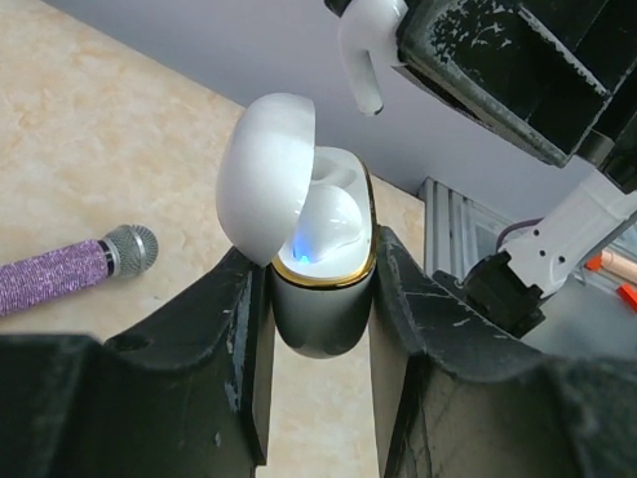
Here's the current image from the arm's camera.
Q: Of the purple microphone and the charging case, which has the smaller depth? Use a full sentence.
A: Of the charging case and the purple microphone, the one nearer the lens is the charging case.
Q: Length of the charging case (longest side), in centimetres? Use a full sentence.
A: Lengthwise, the charging case comes in at around 5.3 centimeters.
